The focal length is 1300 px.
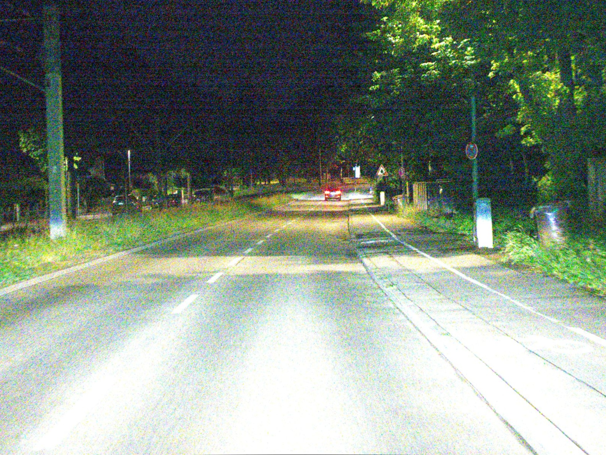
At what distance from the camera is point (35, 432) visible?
26.8 feet

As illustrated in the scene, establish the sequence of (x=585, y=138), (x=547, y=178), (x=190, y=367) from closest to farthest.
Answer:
1. (x=190, y=367)
2. (x=585, y=138)
3. (x=547, y=178)

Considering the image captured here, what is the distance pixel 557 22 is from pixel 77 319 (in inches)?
473

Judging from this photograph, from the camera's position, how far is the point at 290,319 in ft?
51.4

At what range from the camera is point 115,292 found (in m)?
19.7

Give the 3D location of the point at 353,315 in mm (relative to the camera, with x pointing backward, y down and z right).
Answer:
(-16195, 1092, 625)

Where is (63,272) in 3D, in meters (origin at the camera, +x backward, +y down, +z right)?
(-24.05, 0.82, -4.45)

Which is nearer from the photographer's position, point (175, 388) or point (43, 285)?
point (175, 388)

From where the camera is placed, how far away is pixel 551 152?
1297 inches

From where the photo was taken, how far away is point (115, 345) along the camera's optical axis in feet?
42.2

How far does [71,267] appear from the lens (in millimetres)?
24721

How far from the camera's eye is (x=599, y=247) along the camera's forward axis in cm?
1827

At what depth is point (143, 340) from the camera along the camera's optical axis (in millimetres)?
13190

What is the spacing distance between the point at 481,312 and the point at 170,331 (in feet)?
12.0

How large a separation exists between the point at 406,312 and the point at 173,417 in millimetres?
8093

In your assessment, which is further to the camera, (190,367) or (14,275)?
(14,275)

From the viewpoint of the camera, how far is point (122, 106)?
78426 millimetres

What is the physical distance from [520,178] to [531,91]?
5.10 m

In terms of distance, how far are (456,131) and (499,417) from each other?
24.0 meters

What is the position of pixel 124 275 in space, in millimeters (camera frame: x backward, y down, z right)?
(-23595, 873, -3251)

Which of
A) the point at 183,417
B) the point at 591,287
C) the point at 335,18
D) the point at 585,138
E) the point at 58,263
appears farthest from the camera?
the point at 335,18

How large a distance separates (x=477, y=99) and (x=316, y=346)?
22.0 m

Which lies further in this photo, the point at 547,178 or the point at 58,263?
the point at 547,178
